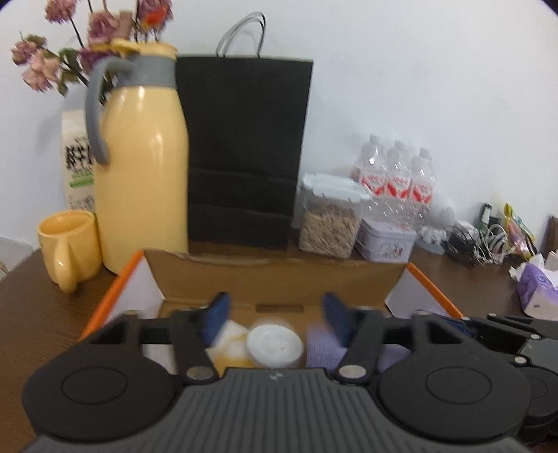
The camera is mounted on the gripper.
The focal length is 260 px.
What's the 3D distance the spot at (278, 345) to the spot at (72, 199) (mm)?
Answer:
408 mm
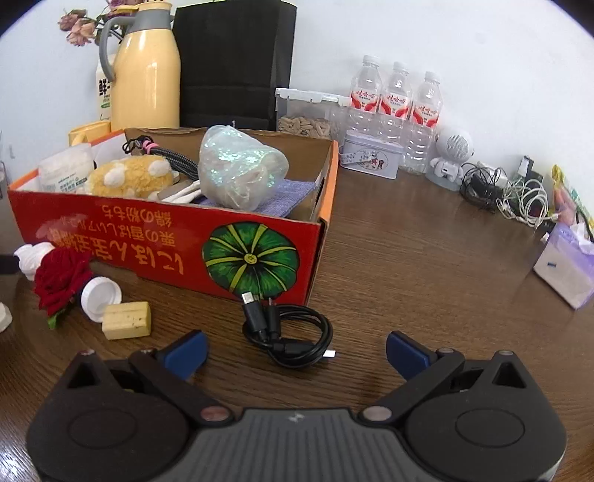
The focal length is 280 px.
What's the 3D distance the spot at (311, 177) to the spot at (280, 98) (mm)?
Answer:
196 mm
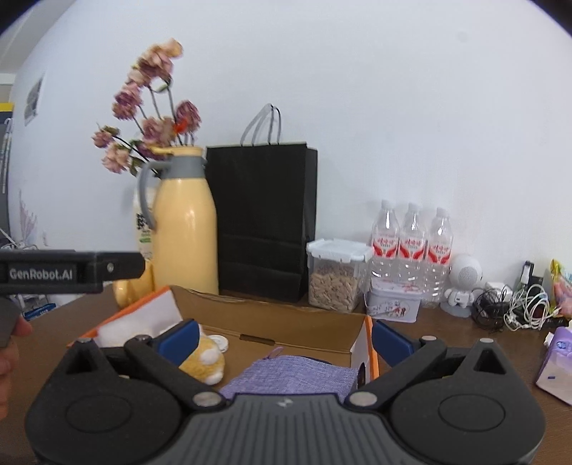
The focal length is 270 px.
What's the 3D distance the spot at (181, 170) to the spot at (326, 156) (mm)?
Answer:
323 mm
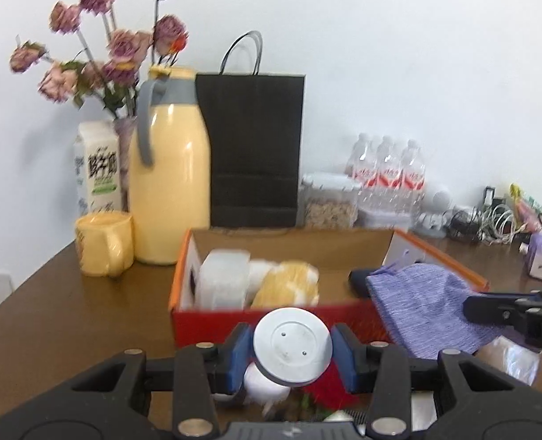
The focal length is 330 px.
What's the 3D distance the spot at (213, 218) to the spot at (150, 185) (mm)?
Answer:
190 mm
